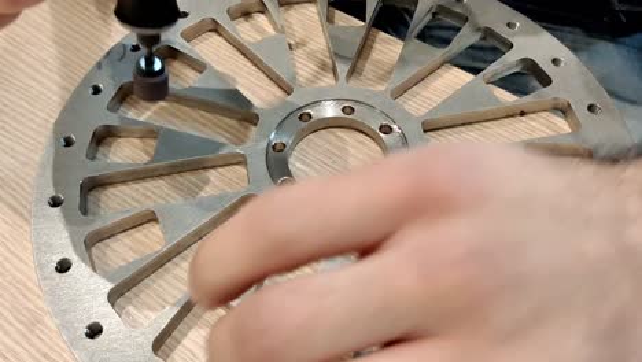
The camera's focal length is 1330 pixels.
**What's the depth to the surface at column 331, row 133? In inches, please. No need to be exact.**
roughly 22 in

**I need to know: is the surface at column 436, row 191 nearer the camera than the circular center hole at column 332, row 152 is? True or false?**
true

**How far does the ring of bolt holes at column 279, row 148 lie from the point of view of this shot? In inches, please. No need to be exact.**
roughly 21 in

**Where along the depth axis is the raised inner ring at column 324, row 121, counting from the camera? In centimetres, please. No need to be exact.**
roughly 54 cm

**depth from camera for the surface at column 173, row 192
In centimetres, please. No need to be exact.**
roughly 52 cm

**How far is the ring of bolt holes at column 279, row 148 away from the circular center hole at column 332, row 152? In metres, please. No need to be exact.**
roughly 0.02 m

